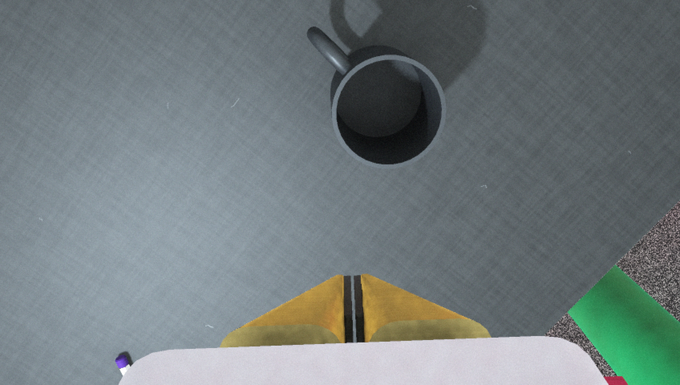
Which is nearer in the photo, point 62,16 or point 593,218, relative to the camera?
point 62,16

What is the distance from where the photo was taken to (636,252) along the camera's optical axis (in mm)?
1061

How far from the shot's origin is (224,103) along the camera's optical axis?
0.480 metres

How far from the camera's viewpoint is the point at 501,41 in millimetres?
471

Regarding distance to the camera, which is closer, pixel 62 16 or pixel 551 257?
pixel 62 16

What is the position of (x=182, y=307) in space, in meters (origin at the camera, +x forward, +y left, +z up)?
(0.535, 0.141, -0.103)

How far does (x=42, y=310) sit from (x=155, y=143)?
190 mm

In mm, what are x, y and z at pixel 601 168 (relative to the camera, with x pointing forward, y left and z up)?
(505, -222, 21)

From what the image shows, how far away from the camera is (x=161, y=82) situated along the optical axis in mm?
474

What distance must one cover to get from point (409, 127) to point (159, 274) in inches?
9.90

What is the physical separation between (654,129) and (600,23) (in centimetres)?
10.2

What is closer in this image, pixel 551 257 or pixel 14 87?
pixel 14 87

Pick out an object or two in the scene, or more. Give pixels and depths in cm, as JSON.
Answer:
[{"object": "mug", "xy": [382, 103], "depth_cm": 48.0}]

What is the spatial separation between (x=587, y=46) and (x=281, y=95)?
0.807ft

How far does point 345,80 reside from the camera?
1.270ft

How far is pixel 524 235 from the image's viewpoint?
20.56 inches

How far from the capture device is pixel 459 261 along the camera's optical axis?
0.528 metres

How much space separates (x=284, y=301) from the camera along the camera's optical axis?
53.5cm
